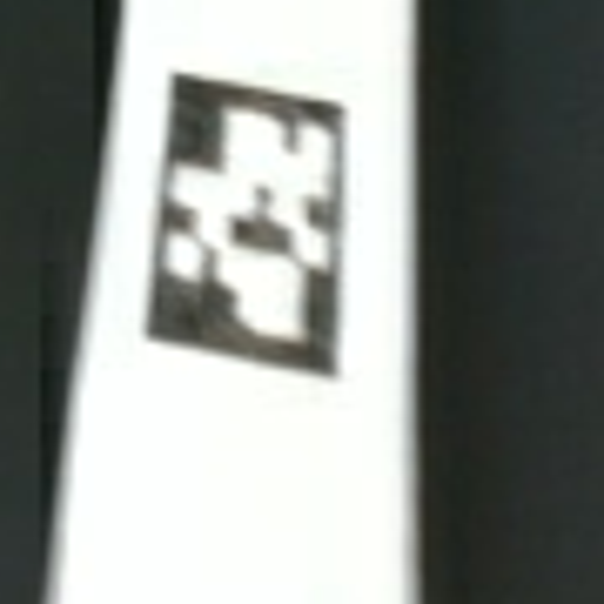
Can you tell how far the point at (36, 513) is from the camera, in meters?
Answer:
In this image, the depth of the point at (36, 513) is roughly 0.128 meters.
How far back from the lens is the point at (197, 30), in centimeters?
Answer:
The point at (197, 30) sits 11.6 centimeters from the camera.
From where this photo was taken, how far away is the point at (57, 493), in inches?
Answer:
Along the camera's viewing axis, the point at (57, 493) is 5.1 inches out.
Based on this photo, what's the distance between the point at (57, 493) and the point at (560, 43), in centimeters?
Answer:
Taking depth into account, the point at (57, 493) and the point at (560, 43) are 8.2 centimeters apart.
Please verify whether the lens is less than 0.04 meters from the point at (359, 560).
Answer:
no
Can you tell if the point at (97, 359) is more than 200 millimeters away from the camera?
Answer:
no
